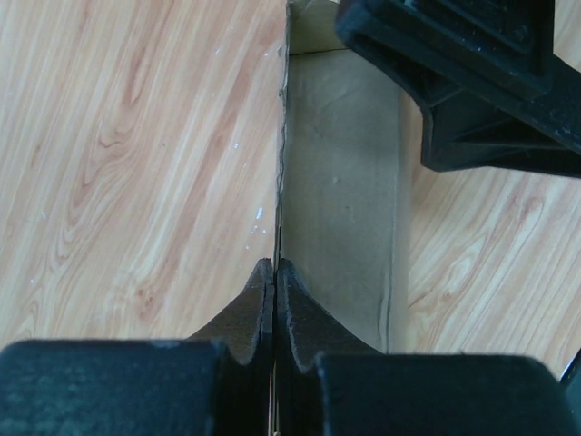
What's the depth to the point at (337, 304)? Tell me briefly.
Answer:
From the viewpoint of this photo, the point at (337, 304) is 16.1 cm away.
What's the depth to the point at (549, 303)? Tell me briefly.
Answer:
From the viewpoint of this photo, the point at (549, 303) is 22.9 cm away.
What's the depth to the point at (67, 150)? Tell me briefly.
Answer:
From the viewpoint of this photo, the point at (67, 150) is 34.7 cm away.
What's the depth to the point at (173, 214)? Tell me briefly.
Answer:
From the viewpoint of this photo, the point at (173, 214) is 31.1 cm away.
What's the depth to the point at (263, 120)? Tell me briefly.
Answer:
From the viewpoint of this photo, the point at (263, 120) is 28.6 cm away.
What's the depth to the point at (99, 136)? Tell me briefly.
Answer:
From the viewpoint of this photo, the point at (99, 136) is 33.5 cm away.
